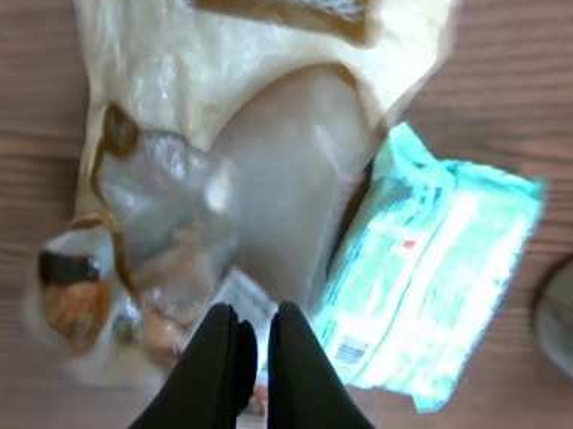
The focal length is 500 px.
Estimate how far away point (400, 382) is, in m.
0.226
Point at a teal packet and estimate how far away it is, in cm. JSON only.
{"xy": [432, 247], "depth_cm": 20.8}
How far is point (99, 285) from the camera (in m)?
0.198
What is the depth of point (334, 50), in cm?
20.3
